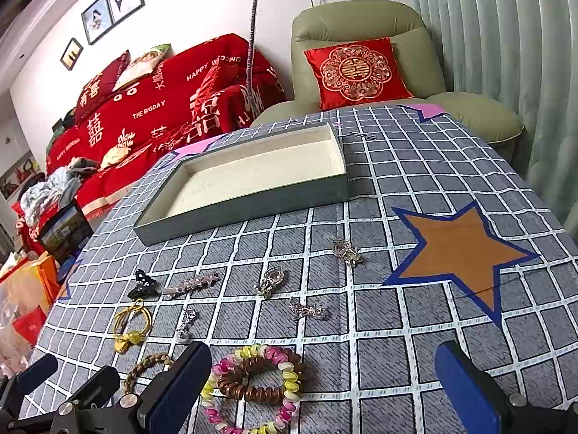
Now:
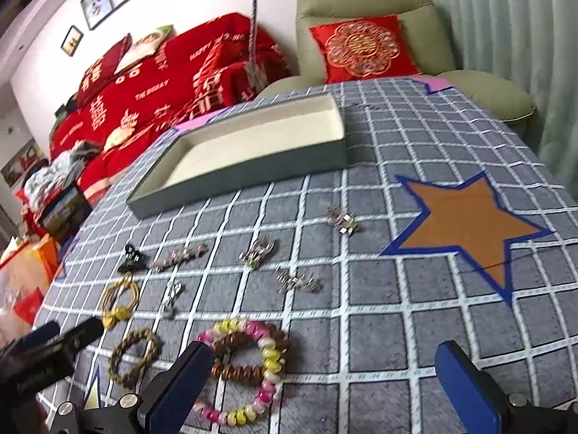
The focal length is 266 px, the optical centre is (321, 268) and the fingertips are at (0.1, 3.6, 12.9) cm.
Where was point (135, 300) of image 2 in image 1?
[147, 325]
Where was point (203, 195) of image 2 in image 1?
[210, 224]
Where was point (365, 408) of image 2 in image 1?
[375, 420]
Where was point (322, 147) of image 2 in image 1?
[325, 181]
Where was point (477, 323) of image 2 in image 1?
[470, 343]
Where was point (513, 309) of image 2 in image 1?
[502, 328]
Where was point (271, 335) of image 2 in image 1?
[289, 359]
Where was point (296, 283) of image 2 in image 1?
[307, 312]
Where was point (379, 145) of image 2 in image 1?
[377, 176]
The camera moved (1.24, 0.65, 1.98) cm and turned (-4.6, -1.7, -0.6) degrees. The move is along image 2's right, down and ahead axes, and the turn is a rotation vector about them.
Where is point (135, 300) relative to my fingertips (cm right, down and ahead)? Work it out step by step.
Same point in image 1: (147, 325)
Lens distortion: too large to triangulate
Depth: about 20.9 cm
Right of the camera: about -18.1 cm
Down from the camera: about 3.1 cm
Offset = (right, down, depth) - fingertips = (-18.1, 3.1, 20.9) - (0.1, 3.6, 12.9) = (-18.2, -0.5, 8.0) cm
If I closed now, would that point be between the fingertips? no
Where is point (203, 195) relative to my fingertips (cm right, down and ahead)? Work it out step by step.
Same point in image 1: (210, 224)
Lens distortion: too large to triangulate
Depth: about 28.0 cm
Right of the camera: about -13.9 cm
Down from the camera: about -8.6 cm
Offset = (right, down, depth) - fingertips = (-13.9, -8.6, 28.0) - (0.1, 3.6, 12.9) = (-14.0, -12.2, 15.1) cm
If I closed now, would that point be between the fingertips? no
